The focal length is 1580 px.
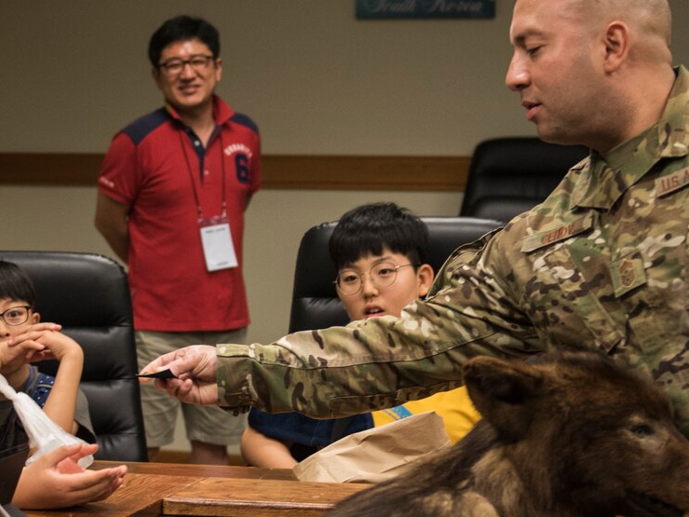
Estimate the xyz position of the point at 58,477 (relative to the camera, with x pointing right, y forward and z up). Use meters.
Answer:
(-0.40, 2.16, -0.30)

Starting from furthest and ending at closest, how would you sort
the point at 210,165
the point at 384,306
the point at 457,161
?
the point at 457,161, the point at 210,165, the point at 384,306

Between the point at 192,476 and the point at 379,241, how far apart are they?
97cm

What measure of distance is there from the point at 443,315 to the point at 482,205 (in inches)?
166

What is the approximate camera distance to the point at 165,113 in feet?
17.8

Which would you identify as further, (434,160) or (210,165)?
(434,160)

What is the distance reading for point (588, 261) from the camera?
2213mm

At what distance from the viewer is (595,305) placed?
2201mm

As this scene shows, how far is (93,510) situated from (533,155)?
184 inches

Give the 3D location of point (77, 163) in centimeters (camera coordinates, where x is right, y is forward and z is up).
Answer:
(-128, 757, 46)

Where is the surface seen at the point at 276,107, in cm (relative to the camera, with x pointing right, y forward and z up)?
(-32, 740, 70)

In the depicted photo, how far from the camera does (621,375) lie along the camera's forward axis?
1928 mm

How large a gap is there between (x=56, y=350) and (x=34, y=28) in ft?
15.2

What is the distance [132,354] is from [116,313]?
11 cm

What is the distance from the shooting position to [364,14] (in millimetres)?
7303

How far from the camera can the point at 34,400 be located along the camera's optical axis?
3.38 meters

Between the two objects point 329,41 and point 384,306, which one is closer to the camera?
point 384,306

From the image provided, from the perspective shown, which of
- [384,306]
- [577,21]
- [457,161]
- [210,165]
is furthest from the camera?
[457,161]

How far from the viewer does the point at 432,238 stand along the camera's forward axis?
3.86m

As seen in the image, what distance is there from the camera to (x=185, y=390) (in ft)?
7.57

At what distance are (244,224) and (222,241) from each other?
3.46 feet

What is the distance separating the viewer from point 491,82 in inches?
284
